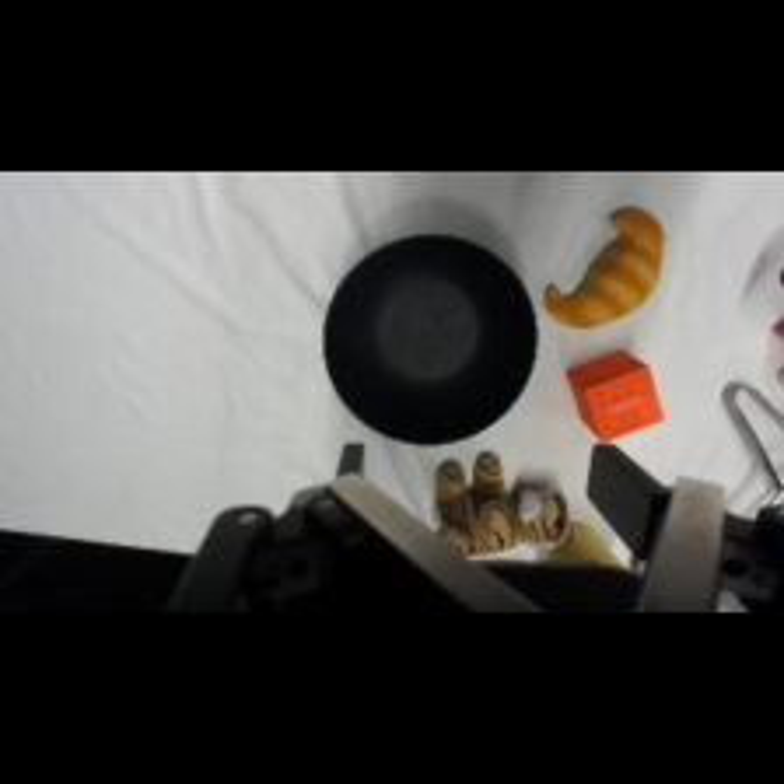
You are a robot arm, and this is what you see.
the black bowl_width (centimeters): 17.5
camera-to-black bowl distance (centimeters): 40.2
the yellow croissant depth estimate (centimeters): 35.5
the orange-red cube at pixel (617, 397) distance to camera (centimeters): 36.9
